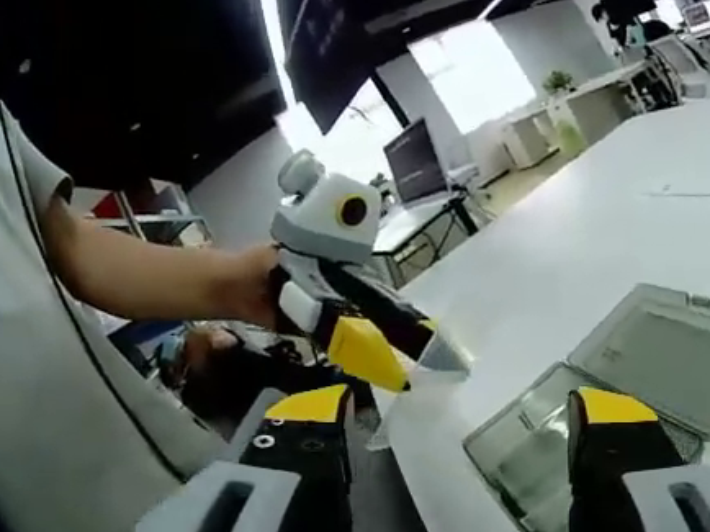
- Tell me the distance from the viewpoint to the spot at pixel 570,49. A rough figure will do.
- 396 centimetres
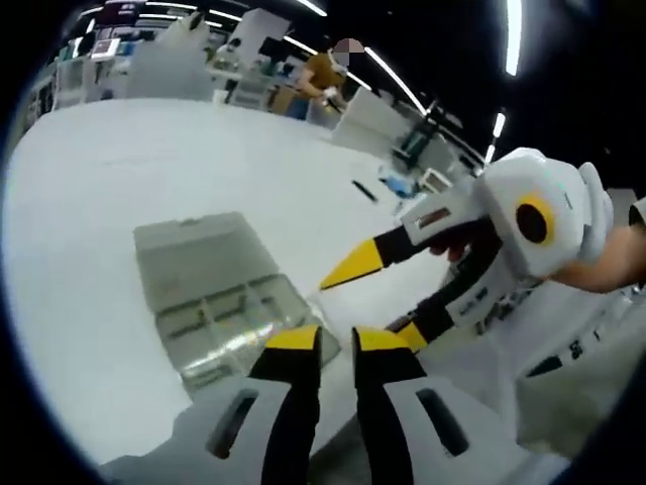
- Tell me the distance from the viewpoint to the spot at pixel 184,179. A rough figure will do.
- 34 centimetres
